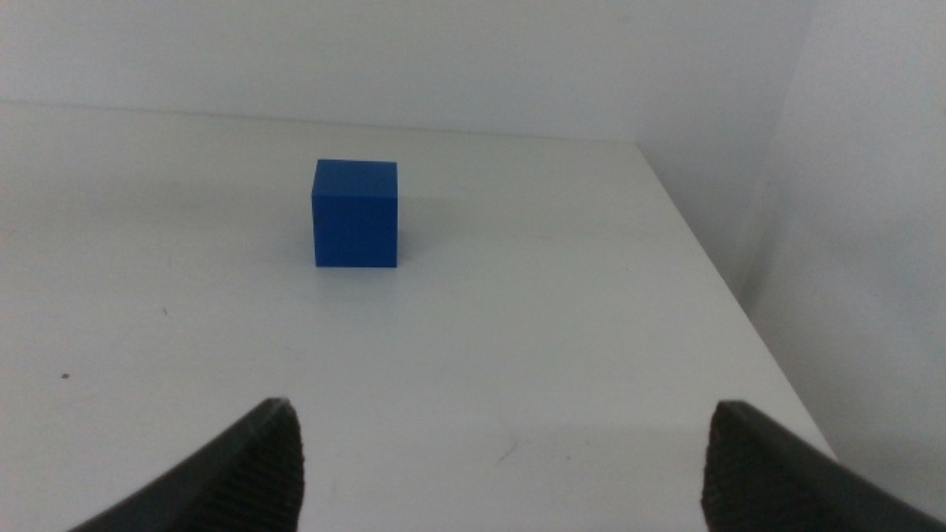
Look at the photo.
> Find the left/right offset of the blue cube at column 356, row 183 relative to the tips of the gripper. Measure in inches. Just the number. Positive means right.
-3.1
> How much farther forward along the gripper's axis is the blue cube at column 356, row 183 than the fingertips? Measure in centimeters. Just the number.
31.2
